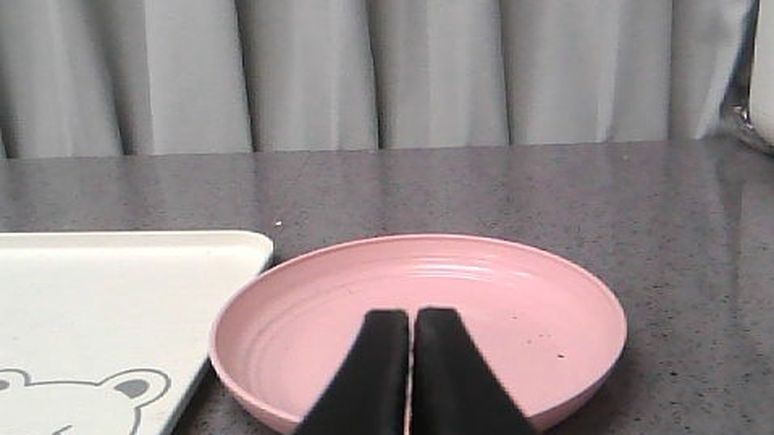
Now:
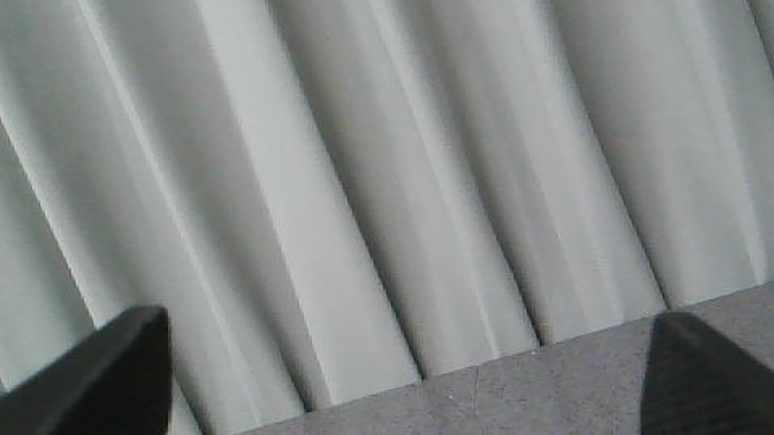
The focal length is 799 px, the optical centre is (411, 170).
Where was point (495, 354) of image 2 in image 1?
[333, 146]
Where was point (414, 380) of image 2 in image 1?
[246, 151]
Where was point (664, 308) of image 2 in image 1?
[506, 143]
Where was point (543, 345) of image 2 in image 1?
[382, 148]
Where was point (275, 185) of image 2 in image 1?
out of view
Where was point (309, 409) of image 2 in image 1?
[128, 153]
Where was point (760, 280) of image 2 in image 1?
[600, 138]
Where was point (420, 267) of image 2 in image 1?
[284, 38]
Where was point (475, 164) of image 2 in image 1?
out of view
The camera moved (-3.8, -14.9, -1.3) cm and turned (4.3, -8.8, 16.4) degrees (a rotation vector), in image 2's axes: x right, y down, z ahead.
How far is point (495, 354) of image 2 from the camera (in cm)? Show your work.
In image 1: (333, 146)
Lens distortion: small
Without the rotation = (333, 146) rotated by (-4.3, 8.8, -16.4) degrees = (459, 211)
Shift in y = 211 - 354 = -143 px
Pixels from centre = 211 - 170 = 41 px
Depth = (focal length * move down - pixels from centre * move ahead) / shift = (799 * (-14.9) - 41 * (-1.3)) / (-143) = (-11905.1 - (-53.3)) / (-143) = -11851.8 / (-143) = 82.9 cm
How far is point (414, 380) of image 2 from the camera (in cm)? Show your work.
In image 1: (246, 151)
Lens distortion: small
Without the rotation = (246, 151) rotated by (-4.3, 8.8, -16.4) degrees = (379, 239)
Shift in y = 239 - 380 = -141 px
Pixels from centre = 239 - 170 = 69 px
Depth = (focal length * move down - pixels from centre * move ahead) / shift = (799 * (-14.9) - 69 * (-1.3)) / (-141) = (-11905.1 - (-89.7)) / (-141) = -11815.4 / (-141) = 83.8 cm
